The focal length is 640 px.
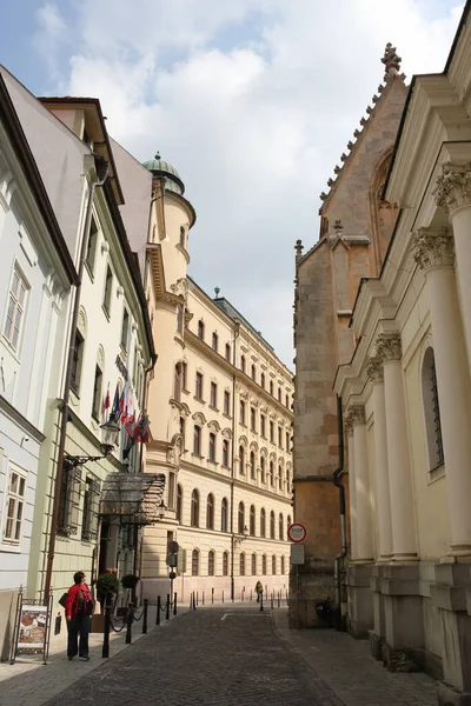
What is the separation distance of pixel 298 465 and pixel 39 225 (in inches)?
523

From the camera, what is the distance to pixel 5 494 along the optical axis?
11586 millimetres

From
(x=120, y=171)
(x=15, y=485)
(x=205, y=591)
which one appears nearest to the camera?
(x=15, y=485)

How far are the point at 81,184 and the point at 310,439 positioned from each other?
39.6 ft

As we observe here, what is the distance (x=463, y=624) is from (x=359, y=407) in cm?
1099

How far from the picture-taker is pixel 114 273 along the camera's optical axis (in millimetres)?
21344

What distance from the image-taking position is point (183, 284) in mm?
37406

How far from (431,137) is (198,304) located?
34.8 m

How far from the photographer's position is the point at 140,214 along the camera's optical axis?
29.0m

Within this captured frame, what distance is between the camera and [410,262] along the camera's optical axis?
1176 centimetres

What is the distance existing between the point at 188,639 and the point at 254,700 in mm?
8317

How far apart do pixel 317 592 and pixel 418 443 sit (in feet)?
34.5

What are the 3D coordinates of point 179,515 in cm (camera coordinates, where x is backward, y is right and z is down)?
(-3753, -327, 954)

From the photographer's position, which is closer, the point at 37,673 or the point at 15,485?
the point at 37,673

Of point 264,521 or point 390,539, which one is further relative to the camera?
point 264,521

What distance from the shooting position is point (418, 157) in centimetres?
983

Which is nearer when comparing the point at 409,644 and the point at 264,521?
the point at 409,644

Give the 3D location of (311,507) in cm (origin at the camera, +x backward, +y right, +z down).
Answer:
(-2212, 262, 534)

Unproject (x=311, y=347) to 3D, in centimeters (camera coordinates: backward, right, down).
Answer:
(-2458, 291, -20)

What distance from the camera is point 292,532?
1831 centimetres

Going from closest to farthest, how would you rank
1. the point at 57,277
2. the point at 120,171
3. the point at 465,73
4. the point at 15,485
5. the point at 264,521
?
the point at 465,73, the point at 15,485, the point at 57,277, the point at 120,171, the point at 264,521

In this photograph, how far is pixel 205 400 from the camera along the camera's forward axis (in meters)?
43.4

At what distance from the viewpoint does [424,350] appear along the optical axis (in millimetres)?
11461
